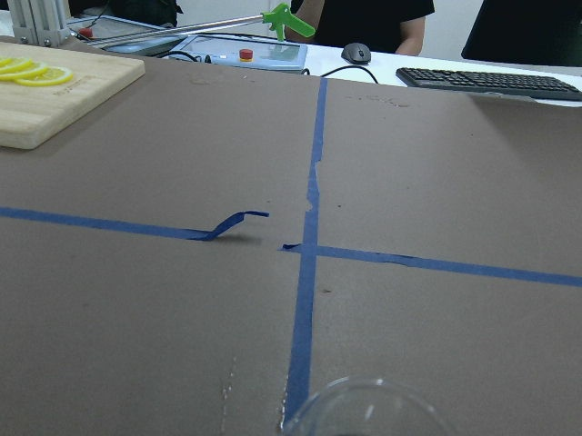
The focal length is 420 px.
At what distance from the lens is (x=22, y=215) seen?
0.914ft

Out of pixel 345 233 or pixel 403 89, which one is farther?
pixel 403 89

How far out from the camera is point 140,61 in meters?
0.53

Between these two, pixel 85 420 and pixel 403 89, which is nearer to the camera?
pixel 85 420

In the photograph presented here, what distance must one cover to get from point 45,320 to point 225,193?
6.05 inches

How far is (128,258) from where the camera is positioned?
25.4cm

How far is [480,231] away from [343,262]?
11.9 cm

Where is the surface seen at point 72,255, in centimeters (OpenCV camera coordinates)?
(-13.2, 2.3, 25.2)

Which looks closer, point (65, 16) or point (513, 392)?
point (513, 392)

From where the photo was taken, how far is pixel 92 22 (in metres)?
1.06

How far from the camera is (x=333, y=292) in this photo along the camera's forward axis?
0.25 meters

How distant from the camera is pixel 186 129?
41.7 cm

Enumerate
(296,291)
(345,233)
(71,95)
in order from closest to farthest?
(296,291)
(345,233)
(71,95)

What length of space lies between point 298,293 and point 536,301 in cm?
14.7

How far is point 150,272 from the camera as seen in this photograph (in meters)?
0.25

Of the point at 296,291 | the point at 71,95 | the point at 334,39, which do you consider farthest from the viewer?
the point at 334,39

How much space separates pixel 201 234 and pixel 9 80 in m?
0.31

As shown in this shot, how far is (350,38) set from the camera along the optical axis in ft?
5.04

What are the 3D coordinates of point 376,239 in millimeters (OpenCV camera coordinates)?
(60, 16, 296)

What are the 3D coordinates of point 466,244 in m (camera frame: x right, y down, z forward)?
(0.125, 0.020, 0.300)

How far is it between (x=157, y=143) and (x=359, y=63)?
2.734 ft

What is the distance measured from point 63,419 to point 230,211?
16.9cm

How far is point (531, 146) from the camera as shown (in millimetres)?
468
